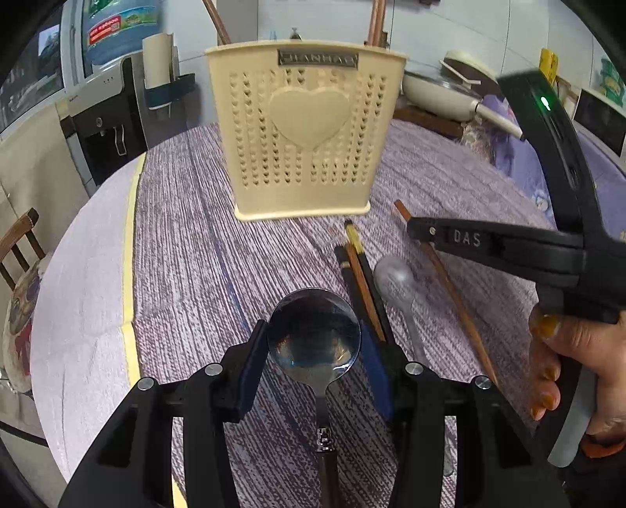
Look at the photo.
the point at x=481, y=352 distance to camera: 138 mm
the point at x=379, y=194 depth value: 253 mm
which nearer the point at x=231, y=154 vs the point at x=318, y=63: the point at x=318, y=63
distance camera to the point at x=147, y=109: 457 mm
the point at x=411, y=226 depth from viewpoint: 176 mm
